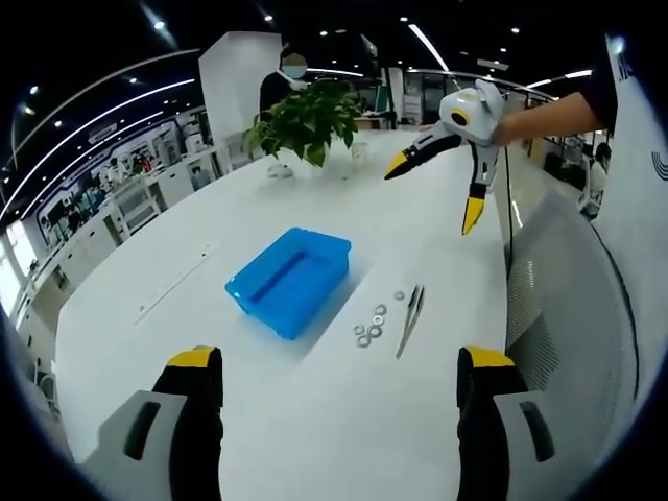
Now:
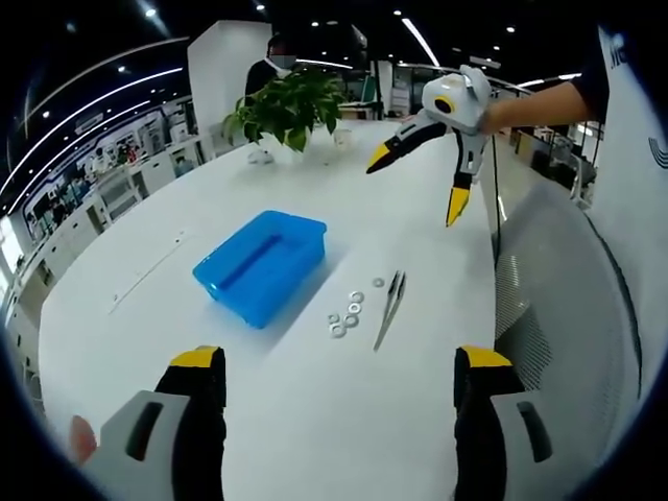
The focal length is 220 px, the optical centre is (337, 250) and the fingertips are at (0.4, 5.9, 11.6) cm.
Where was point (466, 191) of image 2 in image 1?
[480, 201]
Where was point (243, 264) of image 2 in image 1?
[272, 279]
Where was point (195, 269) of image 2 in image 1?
[227, 284]
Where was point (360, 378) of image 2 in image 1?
[383, 383]
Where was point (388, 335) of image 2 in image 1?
[409, 344]
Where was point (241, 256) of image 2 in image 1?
[270, 271]
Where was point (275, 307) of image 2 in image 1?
[304, 320]
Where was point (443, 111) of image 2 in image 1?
[458, 123]
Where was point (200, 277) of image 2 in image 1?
[232, 291]
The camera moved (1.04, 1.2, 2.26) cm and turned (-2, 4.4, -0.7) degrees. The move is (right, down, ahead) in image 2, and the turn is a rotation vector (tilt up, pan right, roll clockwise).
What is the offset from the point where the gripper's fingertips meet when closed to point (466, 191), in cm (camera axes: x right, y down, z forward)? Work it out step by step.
Same point in image 1: (480, 201)
Lens distortion: too large to triangulate
Depth by eye ≈ 22.4 cm
Right of the camera ≈ 15.3 cm
Down from the camera ≈ -7.0 cm
Offset = (right, down, depth) - fingertips = (15.3, -7.0, 22.4) - (0.4, 5.9, 11.6) = (14.9, -12.9, 10.8) cm
Between the fingers? no
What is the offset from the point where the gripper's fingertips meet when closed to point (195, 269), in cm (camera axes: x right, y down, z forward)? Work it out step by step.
Same point in image 1: (227, 284)
Lens distortion: too large to triangulate
Depth by eye ≈ 24.8 cm
Right of the camera ≈ -18.9 cm
Down from the camera ≈ 2.6 cm
Offset = (right, down, depth) - fingertips = (-18.9, 2.6, 24.8) - (0.4, 5.9, 11.6) = (-19.3, -3.3, 13.2) cm
Between the fingers? no
